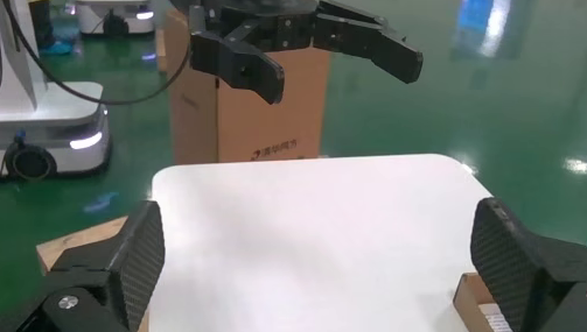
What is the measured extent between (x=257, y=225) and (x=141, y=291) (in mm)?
657

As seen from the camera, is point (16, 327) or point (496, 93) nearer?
point (16, 327)

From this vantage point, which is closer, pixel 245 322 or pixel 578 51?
pixel 245 322

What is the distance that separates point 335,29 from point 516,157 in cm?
227.9

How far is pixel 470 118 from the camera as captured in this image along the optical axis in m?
2.749

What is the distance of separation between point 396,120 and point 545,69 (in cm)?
132.4

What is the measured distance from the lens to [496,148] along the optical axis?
8.112 feet

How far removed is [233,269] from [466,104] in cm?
249.3

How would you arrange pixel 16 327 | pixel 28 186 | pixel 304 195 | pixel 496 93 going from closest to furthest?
pixel 16 327 → pixel 304 195 → pixel 28 186 → pixel 496 93

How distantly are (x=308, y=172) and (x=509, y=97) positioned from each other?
2.441 meters

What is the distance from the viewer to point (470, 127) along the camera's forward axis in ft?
8.733

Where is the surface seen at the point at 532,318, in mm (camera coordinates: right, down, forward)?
(56, 36, 118)

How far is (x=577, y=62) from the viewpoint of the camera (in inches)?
137.05

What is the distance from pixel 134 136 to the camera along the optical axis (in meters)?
2.538

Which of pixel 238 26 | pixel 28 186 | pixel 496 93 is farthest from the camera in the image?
pixel 496 93

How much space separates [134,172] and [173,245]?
63.44 inches

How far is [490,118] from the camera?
275.0 cm

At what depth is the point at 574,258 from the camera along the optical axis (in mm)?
115

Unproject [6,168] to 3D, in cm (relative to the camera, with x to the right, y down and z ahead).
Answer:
(-125.0, 1.1, 219.7)

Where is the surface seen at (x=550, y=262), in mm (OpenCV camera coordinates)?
(58, 22, 114)

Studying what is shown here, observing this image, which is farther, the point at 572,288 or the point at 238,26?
the point at 238,26

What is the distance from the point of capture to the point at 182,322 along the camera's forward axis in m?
0.616

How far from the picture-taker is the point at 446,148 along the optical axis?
8.109 ft
